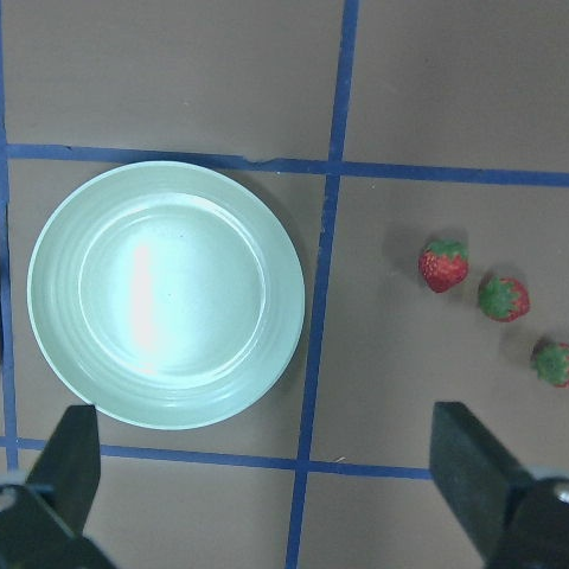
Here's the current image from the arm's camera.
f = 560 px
### Judging by the image, how wide do you think the strawberry @ column 442, row 263 is?
0.031 metres or so.

### How wide is the plate from the gripper's point of view?
I'd say 0.196 metres.

